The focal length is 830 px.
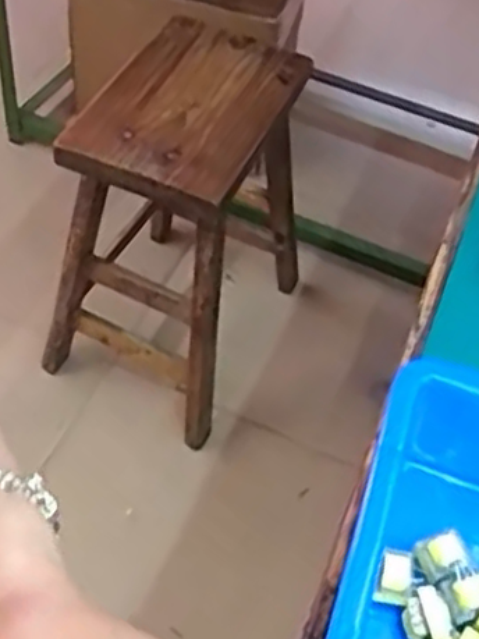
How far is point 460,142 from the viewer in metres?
1.627

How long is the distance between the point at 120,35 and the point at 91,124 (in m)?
0.459

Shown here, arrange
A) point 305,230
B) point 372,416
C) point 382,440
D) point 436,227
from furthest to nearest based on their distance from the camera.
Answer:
point 436,227 → point 305,230 → point 372,416 → point 382,440

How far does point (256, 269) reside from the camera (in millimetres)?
1398

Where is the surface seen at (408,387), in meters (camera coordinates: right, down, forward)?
(0.070, 0.027, 0.348)

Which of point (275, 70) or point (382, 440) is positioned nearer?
point (382, 440)

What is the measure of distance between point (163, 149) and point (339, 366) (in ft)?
1.682

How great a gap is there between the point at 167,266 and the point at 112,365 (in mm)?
283

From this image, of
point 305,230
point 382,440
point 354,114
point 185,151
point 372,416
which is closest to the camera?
point 382,440

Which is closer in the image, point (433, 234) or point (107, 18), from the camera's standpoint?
point (107, 18)

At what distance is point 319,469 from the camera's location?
3.892ft

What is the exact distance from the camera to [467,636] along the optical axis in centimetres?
33.6

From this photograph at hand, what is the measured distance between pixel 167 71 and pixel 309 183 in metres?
0.635

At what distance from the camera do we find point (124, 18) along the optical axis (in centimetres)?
131.1

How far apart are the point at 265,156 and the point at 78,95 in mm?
510

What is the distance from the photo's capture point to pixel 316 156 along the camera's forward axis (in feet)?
5.342

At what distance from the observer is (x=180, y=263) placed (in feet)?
4.723

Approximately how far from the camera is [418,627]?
0.339m

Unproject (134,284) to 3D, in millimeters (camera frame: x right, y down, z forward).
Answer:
(-137, -48, 1090)

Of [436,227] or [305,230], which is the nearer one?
[305,230]

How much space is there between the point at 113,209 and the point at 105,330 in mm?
169

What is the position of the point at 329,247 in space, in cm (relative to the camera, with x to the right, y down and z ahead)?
(15.3, -12.5, 140.7)

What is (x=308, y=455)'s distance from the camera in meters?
1.199
